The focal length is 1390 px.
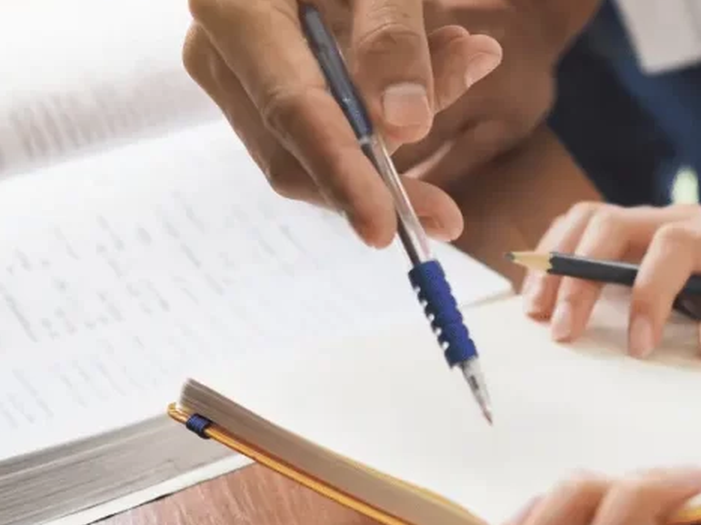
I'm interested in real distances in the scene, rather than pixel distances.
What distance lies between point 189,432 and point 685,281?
0.72ft

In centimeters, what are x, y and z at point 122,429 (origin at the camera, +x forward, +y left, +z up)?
(58, 9, -7)

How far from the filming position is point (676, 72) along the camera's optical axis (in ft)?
3.53

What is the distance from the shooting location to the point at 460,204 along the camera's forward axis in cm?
75

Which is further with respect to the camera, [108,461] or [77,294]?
[77,294]

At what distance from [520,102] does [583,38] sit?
0.26 meters

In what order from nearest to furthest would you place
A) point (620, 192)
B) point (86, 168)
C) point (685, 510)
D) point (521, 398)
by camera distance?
1. point (685, 510)
2. point (521, 398)
3. point (86, 168)
4. point (620, 192)

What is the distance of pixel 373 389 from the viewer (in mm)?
529

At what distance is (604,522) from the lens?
1.29 feet

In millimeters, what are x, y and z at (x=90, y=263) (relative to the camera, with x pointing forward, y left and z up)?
(699, 128, 0)

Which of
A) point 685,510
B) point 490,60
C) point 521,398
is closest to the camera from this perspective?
point 685,510

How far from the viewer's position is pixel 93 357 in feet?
2.05

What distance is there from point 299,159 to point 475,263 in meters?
0.15

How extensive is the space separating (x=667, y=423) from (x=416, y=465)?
3.9 inches

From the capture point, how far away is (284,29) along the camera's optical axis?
0.58 m

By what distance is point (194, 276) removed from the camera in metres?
0.69

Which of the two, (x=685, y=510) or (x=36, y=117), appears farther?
(x=36, y=117)

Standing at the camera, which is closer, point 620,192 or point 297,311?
point 297,311

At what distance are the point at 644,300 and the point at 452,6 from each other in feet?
1.00

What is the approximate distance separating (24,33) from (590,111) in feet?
1.44

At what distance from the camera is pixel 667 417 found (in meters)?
0.51

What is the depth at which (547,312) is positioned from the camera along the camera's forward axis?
599mm

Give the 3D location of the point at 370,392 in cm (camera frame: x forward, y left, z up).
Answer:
(53, -1, -5)
